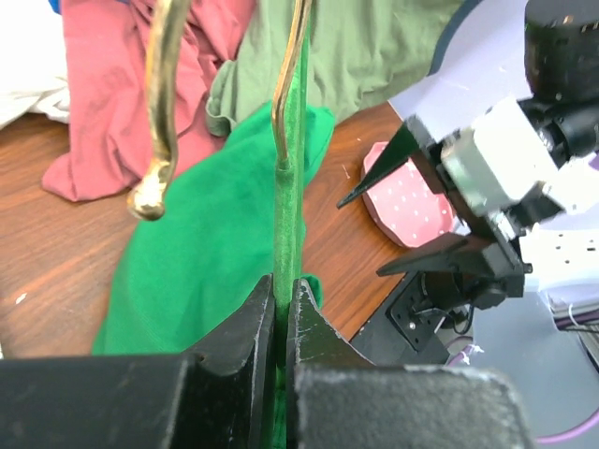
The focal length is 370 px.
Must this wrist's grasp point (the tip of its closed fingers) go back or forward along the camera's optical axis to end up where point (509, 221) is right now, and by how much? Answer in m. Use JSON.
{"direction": "forward", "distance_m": 0.087}

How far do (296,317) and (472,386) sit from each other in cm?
7.1

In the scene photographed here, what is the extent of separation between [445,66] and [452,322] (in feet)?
1.50

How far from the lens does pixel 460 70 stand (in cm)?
65.3

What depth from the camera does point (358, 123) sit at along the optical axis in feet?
2.04

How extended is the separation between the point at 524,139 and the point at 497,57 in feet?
1.78

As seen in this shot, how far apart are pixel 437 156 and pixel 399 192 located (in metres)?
0.33

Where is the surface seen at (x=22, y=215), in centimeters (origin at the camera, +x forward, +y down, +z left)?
(30.9, -1.0, 24.2)

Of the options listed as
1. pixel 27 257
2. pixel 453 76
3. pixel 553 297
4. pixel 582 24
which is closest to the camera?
pixel 582 24

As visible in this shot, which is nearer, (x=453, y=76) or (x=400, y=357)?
(x=400, y=357)

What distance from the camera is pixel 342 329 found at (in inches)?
17.36

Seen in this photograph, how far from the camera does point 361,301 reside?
18.64 inches

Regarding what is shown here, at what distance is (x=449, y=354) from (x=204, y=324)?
367 mm

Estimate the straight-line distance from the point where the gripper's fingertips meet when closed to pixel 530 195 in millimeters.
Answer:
133

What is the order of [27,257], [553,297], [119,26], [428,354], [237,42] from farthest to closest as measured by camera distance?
1. [553,297]
2. [428,354]
3. [237,42]
4. [119,26]
5. [27,257]

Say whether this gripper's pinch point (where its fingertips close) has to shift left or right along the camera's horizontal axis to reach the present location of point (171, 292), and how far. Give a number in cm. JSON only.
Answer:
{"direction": "left", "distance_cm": 10.3}

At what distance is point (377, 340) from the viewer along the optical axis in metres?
0.46

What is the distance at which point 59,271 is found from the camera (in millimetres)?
308

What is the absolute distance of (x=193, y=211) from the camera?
35.0cm

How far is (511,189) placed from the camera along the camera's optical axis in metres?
0.18

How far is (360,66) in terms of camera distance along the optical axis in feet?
1.82

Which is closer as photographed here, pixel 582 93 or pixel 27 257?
pixel 582 93

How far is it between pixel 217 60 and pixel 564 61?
0.35 meters

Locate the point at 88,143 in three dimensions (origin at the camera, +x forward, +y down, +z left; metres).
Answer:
(0.332, -0.077, 0.199)

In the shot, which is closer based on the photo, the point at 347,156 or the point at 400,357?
the point at 400,357

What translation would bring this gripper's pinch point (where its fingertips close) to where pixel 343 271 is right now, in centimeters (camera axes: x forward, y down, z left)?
(33.0, 3.3, -5.8)

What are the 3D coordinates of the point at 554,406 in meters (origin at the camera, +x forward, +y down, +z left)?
(0.594, 0.295, -0.410)
